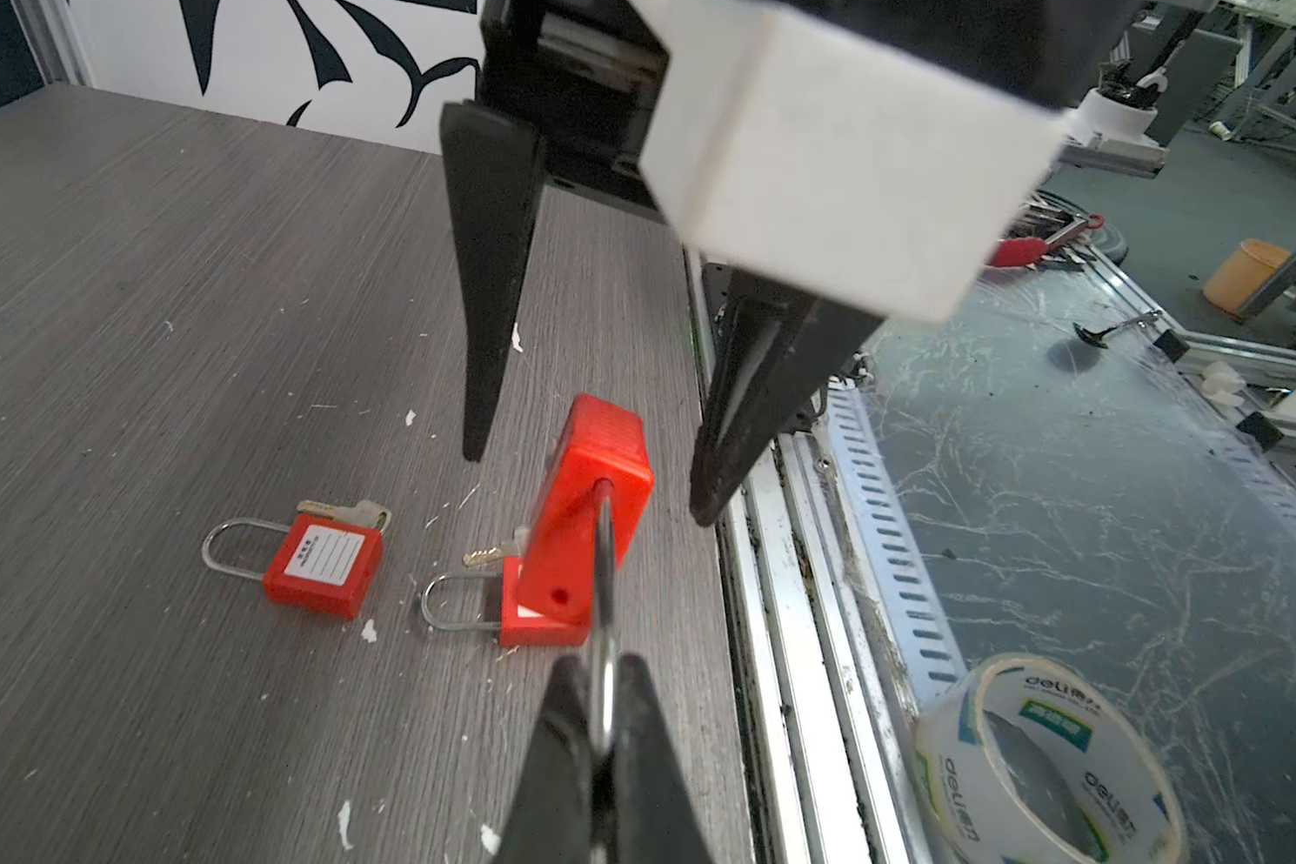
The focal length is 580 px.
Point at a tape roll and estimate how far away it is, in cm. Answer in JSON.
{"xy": [1022, 740], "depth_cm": 30.6}
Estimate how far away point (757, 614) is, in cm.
33.9
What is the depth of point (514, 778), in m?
0.263
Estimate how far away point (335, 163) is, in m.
0.625
